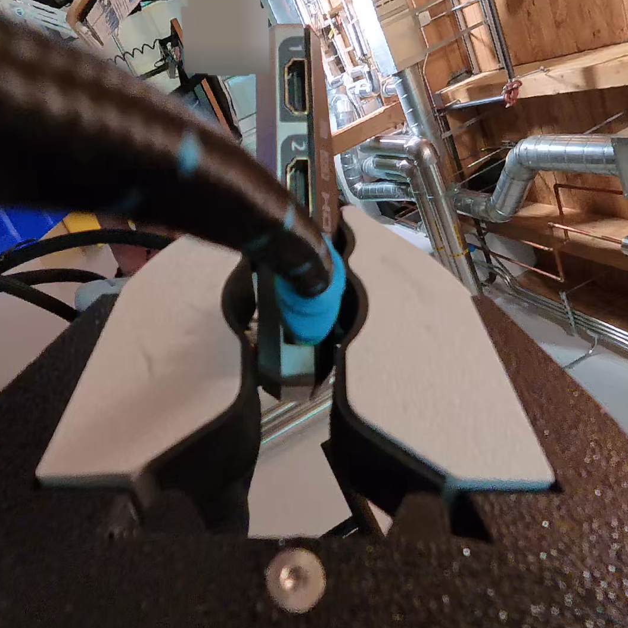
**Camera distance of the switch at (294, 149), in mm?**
108 mm

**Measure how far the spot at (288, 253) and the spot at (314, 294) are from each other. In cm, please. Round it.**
2 cm

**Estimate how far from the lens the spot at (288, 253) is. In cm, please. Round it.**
7 cm

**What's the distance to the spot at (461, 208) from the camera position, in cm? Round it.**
390 cm

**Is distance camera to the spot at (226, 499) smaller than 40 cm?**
yes

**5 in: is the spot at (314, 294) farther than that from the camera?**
no

